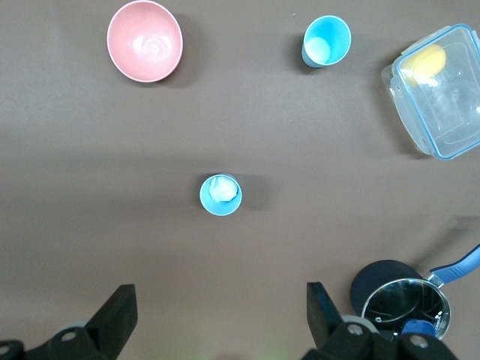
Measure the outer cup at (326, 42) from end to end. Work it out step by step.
Real size: about 8.5 cm
Edge pixels: (326, 16), (326, 65)
Size in pixels = 65 - 16 = 49 px
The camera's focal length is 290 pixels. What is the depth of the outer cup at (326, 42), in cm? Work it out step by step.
Depth = focal length * real size / size in pixels = 290 * 8.5 / 49 = 50.3 cm
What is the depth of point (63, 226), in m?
0.641
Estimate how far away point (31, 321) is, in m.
0.695
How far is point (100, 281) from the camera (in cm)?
66.6
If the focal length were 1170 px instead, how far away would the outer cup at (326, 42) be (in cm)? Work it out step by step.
Depth = focal length * real size / size in pixels = 1170 * 8.5 / 49 = 203.0 cm
